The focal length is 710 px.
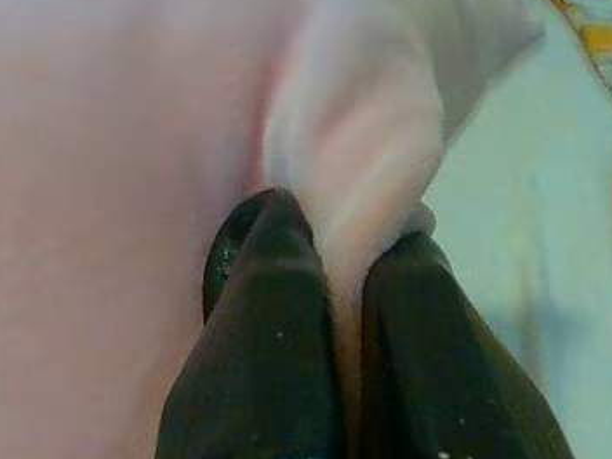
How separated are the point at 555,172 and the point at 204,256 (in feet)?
2.009

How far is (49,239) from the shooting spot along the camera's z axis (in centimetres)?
9.6

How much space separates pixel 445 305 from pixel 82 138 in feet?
0.204

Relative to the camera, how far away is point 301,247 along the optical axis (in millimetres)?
75

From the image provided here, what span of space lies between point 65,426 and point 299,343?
37 millimetres

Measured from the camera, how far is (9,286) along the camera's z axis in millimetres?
92

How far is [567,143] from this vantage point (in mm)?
706

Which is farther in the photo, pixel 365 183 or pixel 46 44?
pixel 46 44

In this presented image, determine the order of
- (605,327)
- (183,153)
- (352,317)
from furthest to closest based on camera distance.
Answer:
1. (605,327)
2. (183,153)
3. (352,317)

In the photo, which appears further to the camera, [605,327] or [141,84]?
[605,327]

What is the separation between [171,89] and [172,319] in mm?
37

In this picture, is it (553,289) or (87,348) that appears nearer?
(87,348)

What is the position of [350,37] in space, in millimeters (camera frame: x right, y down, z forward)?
(7, -30, 107)

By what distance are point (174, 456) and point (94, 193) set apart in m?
0.048

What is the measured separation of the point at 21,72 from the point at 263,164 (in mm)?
43

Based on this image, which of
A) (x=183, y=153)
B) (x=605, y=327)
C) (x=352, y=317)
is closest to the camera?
(x=352, y=317)

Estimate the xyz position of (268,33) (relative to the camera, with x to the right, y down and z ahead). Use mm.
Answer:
(-6, -32, 114)

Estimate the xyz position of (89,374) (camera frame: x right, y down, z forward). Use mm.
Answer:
(-27, 18, 87)

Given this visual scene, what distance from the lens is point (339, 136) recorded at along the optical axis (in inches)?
3.69

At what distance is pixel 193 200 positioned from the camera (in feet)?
0.330

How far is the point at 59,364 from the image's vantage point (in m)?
0.087

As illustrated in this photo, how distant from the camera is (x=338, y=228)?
7.9cm

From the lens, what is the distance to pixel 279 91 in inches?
4.13
